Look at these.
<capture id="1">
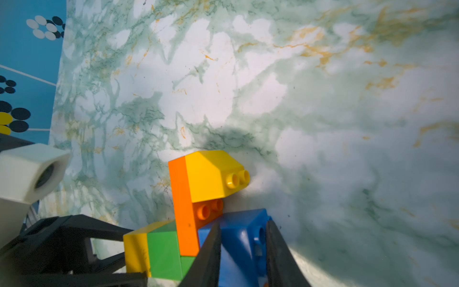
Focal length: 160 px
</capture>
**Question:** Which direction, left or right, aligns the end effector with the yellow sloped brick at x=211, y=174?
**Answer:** left

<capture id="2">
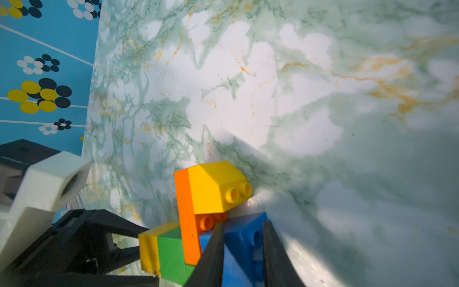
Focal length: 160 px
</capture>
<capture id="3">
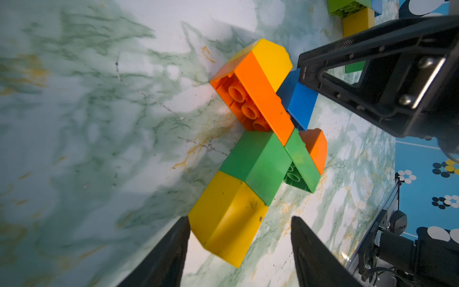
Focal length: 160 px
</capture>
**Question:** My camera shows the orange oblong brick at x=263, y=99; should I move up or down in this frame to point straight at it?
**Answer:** up

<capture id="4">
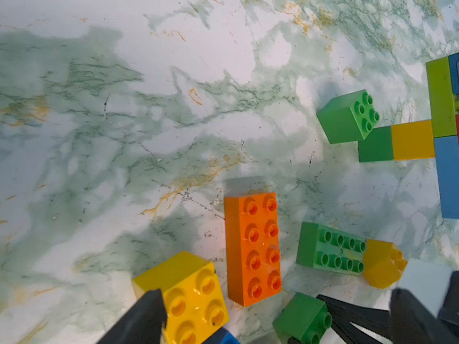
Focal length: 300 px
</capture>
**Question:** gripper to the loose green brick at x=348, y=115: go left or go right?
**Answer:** right

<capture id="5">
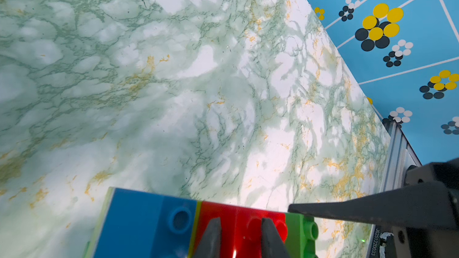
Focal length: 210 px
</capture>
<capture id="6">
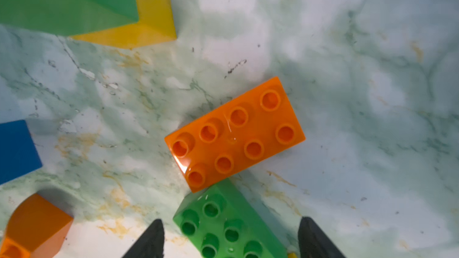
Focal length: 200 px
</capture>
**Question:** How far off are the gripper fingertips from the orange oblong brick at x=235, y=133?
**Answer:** 1.7 inches

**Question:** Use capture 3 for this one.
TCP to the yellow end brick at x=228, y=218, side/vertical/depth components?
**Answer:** left 0.2 inches, then up 0.2 inches, then forward 0.0 inches

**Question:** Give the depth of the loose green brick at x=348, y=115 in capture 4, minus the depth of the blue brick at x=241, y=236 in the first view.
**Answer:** 6.8 inches

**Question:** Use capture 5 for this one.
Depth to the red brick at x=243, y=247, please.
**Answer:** 3.6 inches

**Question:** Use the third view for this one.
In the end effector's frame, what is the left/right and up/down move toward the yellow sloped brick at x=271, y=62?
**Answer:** right 0.9 inches, then up 3.1 inches

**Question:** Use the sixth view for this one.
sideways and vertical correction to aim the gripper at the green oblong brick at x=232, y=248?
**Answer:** right 0.1 inches, then down 0.7 inches

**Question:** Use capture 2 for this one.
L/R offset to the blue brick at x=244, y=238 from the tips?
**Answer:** right 0.1 inches

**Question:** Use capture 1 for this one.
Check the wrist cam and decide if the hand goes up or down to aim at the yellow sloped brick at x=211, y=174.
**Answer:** up

